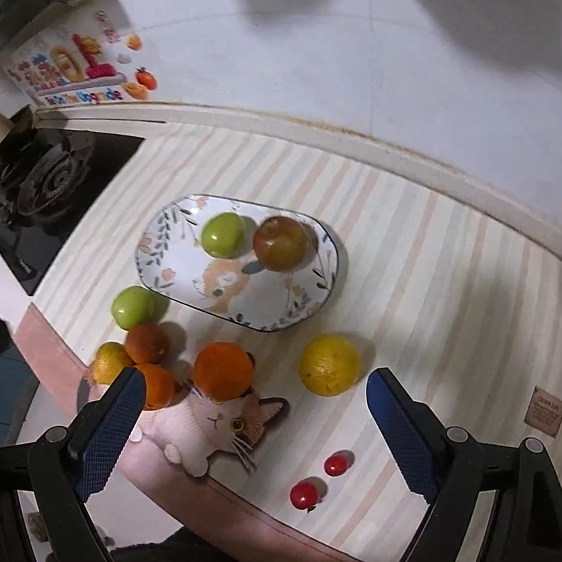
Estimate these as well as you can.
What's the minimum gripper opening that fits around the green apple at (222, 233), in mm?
49 millimeters
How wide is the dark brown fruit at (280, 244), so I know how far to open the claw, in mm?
63 millimeters
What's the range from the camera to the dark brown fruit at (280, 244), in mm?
327 millimeters
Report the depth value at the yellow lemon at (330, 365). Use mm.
270 millimeters
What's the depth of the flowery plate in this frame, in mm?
369 millimeters
